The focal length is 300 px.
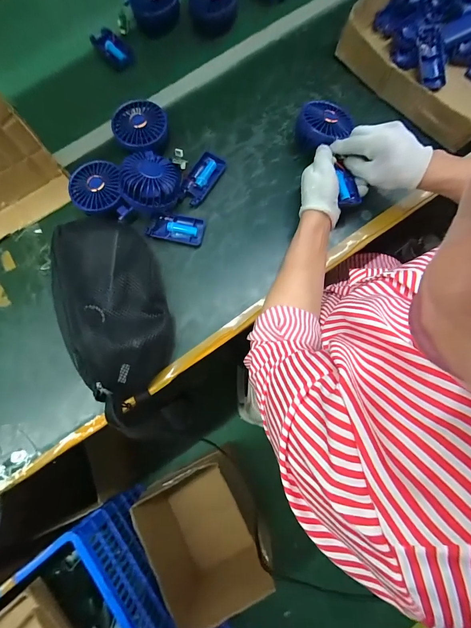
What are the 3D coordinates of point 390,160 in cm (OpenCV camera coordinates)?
(21.2, -21.0, 40.8)

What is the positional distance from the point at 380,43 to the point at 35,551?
5.155 ft

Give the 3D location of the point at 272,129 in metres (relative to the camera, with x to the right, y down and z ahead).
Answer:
(0.065, -0.327, 0.528)

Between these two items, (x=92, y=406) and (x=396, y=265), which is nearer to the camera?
(x=92, y=406)

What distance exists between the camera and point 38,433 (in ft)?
1.439

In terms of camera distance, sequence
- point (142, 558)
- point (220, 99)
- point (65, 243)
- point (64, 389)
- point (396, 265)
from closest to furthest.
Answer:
point (65, 243) → point (64, 389) → point (220, 99) → point (396, 265) → point (142, 558)

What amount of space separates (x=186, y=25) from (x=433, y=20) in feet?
1.502

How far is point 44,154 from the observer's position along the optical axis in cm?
46.6

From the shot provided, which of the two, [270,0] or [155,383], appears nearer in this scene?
[155,383]

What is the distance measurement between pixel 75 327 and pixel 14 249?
22.1 cm

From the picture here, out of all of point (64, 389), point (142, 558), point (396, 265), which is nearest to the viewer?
point (64, 389)

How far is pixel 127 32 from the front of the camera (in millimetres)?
592

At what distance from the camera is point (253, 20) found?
1.993ft

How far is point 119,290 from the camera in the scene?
41.6cm

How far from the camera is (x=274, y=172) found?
19.95 inches

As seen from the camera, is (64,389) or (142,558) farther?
(142,558)

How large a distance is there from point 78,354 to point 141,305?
102 mm

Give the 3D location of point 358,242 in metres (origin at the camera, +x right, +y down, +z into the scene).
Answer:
(0.194, -0.113, 0.472)

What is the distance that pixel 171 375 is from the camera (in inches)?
17.47

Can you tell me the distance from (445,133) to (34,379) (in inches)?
29.86

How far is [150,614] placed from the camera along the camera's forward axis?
2.439ft

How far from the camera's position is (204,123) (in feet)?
1.671

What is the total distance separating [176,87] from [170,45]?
116 mm
